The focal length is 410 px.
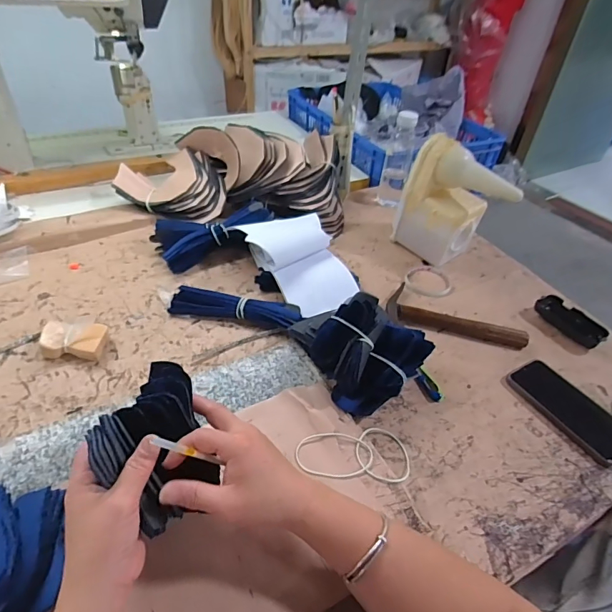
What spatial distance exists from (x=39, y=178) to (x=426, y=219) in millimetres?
781

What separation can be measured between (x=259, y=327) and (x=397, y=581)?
39.0 centimetres

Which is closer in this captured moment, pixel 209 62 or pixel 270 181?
pixel 270 181

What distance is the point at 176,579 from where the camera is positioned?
364mm

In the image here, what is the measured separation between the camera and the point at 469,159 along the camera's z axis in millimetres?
696

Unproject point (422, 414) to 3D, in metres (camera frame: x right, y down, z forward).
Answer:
(0.154, 0.142, 0.541)

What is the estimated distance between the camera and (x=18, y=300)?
641mm

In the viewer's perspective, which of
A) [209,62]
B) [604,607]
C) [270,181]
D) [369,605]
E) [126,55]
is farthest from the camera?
[209,62]

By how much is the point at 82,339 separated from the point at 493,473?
555mm

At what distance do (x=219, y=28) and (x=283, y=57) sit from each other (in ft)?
1.053

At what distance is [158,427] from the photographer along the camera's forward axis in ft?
1.196

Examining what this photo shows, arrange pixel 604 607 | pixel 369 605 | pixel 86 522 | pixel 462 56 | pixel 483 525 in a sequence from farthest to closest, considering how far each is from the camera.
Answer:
pixel 462 56
pixel 604 607
pixel 483 525
pixel 369 605
pixel 86 522

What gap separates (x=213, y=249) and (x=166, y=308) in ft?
0.493

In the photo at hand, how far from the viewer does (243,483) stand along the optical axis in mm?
336

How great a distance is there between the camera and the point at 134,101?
0.957m

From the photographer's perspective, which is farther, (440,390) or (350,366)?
(440,390)

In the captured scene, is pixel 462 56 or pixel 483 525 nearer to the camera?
pixel 483 525

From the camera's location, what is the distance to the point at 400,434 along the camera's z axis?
517mm

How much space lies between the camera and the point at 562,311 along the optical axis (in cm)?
70.4

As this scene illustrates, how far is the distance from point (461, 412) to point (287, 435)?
0.778 ft

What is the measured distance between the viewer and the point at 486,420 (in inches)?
21.37

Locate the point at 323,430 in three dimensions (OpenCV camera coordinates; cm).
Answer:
(2.1, 14.6, 48.7)

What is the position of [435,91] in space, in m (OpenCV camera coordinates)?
(0.414, -0.689, 1.331)
